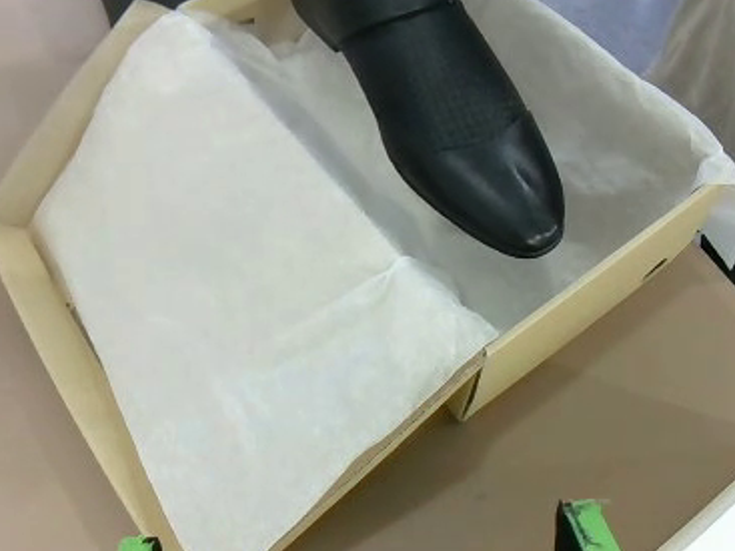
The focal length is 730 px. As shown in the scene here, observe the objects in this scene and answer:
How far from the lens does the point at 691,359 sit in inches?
18.87

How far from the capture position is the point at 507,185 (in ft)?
1.214

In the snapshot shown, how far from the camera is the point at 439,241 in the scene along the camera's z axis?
0.525m

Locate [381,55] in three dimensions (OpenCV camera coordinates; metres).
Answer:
(0.007, -0.119, 0.379)

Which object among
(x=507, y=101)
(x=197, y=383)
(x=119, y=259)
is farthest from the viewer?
(x=119, y=259)

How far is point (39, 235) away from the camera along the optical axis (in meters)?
0.534

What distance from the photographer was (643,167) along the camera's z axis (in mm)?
465

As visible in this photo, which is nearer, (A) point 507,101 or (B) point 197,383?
(A) point 507,101

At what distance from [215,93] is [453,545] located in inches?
12.60

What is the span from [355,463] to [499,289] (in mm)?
197

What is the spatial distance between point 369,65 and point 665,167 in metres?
0.213

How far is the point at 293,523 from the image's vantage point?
357mm

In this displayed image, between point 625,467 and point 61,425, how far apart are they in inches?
15.11

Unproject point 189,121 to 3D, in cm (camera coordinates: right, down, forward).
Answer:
(-11.4, -10.0, 44.9)

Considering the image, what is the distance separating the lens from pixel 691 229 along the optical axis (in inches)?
17.74

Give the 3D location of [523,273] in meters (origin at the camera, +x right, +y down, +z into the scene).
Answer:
(0.112, -0.002, 0.512)

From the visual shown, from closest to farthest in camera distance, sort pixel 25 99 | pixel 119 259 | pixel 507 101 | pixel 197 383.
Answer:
pixel 507 101
pixel 197 383
pixel 119 259
pixel 25 99

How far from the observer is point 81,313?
0.478 meters

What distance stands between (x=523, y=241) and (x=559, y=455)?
0.528ft

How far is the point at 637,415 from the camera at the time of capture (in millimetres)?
460

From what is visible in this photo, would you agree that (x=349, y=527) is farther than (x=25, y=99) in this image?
No

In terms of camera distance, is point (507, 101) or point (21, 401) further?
point (21, 401)

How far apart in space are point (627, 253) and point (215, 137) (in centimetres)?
25.4
